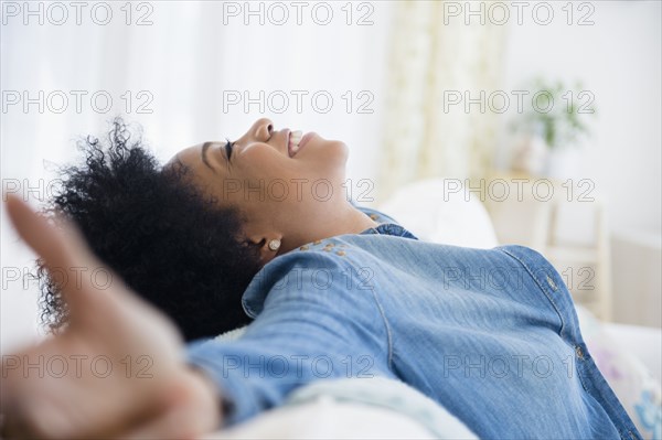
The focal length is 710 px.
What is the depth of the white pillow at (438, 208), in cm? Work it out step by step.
Edges: (379, 208), (493, 224)
Physical size ≈ 28.7 cm
Size in the image = √((493 − 379)² + (224 − 208)²) = 115 px
Depth = focal length × physical size ÷ size in the image = 710 × 28.7 ÷ 115 = 177.2 cm
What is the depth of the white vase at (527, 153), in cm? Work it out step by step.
Edges: (510, 159), (550, 158)
Physical size ≈ 20.8 cm
Size in the image = √((550 − 510)² + (159 − 158)²) = 40 px
Depth = focal length × physical size ÷ size in the image = 710 × 20.8 ÷ 40 = 369.2 cm
